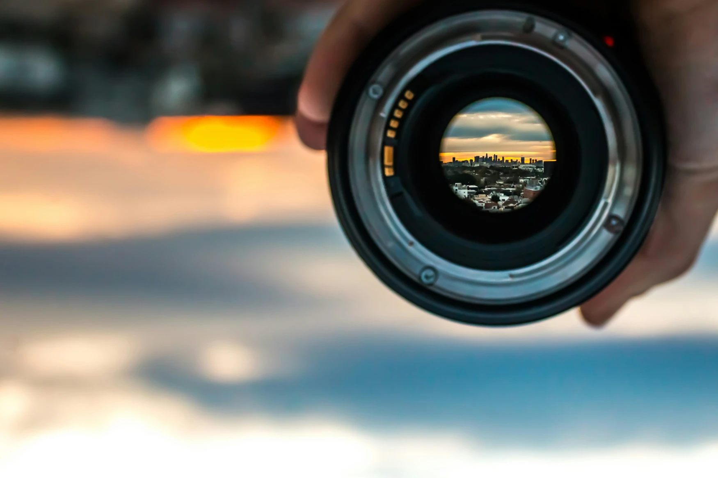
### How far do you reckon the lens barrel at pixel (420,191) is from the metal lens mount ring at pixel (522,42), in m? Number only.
0.04

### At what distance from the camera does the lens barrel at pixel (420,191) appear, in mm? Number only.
305

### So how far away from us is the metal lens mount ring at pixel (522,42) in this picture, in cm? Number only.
30

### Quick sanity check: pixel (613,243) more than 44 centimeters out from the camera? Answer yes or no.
No

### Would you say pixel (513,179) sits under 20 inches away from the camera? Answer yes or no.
Yes

